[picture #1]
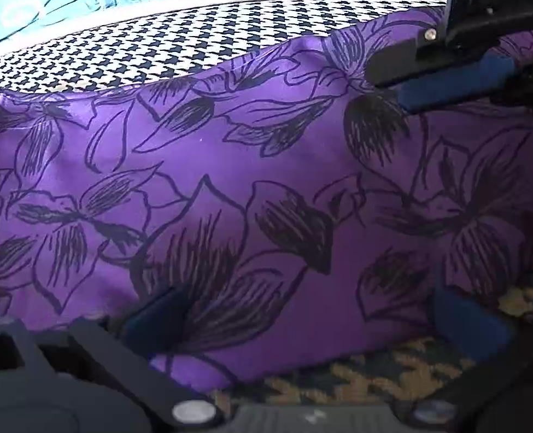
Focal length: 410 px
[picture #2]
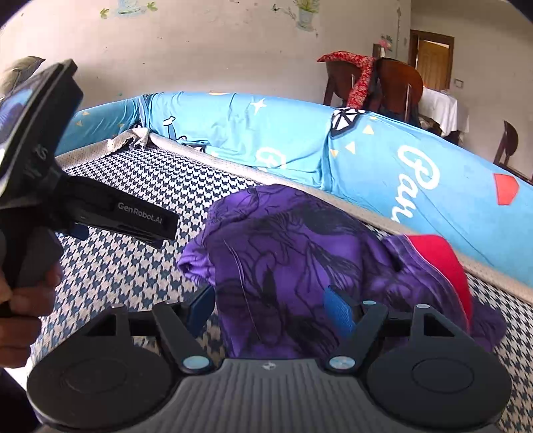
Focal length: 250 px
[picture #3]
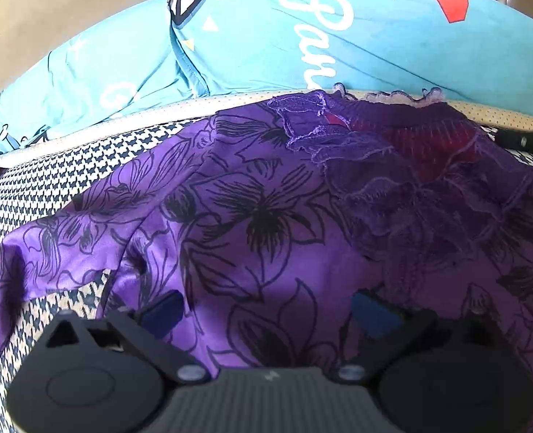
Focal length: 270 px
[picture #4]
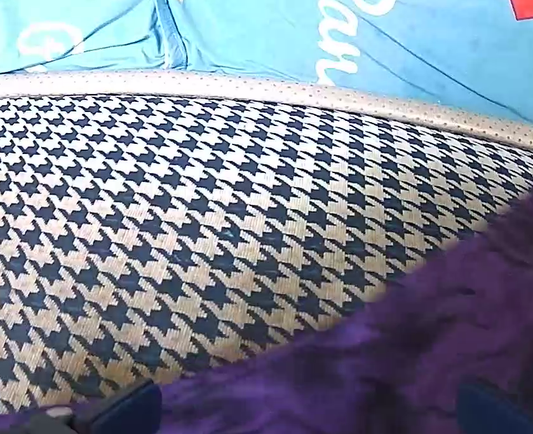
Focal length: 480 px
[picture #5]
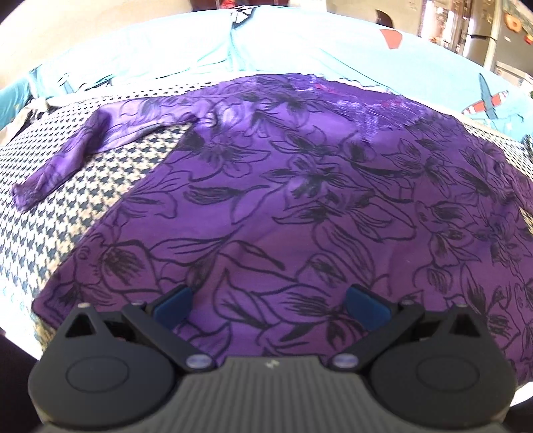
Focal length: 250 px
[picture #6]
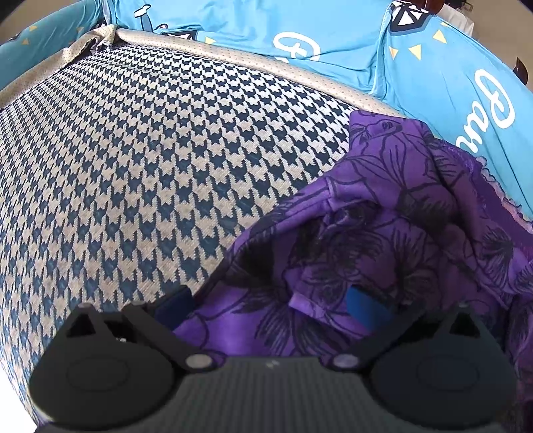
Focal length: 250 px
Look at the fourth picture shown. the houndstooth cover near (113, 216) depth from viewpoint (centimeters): 27.9
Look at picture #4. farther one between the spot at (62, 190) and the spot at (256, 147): spot at (256, 147)
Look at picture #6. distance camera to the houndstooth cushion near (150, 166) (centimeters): 20.6
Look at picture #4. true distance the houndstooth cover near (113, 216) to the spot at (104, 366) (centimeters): 10.3
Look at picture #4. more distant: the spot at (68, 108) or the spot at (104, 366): spot at (68, 108)
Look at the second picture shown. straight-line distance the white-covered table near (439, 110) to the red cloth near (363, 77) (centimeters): 63.1
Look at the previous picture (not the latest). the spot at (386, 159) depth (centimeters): 26.2
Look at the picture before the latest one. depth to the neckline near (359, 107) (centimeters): 31.9
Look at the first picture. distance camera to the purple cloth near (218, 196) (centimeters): 19.7
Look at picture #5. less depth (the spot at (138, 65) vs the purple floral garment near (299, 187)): purple floral garment near (299, 187)
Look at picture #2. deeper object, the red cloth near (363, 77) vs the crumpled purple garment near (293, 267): red cloth
